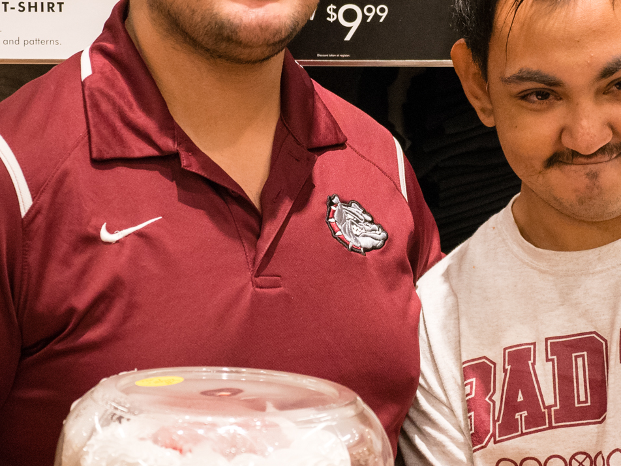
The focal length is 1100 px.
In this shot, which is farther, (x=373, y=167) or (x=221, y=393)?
(x=373, y=167)

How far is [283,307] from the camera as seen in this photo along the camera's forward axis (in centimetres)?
127

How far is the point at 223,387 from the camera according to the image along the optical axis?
104 centimetres

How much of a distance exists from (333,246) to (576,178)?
1.00 feet

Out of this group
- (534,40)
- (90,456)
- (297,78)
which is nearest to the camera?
(90,456)

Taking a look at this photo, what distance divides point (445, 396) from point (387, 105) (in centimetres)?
88

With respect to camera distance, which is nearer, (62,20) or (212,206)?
(212,206)

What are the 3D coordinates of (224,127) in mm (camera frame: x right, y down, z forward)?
(-107, -132, 1369)

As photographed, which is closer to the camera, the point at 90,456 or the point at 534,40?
the point at 90,456

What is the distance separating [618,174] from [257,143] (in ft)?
1.47

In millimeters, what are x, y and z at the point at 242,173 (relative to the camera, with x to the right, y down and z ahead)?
(-84, -74, 1361)

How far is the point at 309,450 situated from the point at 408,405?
41cm

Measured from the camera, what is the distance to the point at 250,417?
97 cm

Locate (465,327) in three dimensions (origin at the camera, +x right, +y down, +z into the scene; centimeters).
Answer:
(19, 12, 136)

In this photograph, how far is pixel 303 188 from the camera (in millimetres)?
1360

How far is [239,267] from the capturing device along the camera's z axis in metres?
1.27

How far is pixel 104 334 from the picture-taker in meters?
1.22

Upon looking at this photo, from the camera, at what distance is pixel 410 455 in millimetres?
1394

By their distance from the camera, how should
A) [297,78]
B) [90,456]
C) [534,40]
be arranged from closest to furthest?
[90,456] < [534,40] < [297,78]

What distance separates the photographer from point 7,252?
1201 mm

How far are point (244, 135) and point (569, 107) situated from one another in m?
0.41

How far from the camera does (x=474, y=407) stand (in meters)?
1.32

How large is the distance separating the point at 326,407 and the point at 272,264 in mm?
302
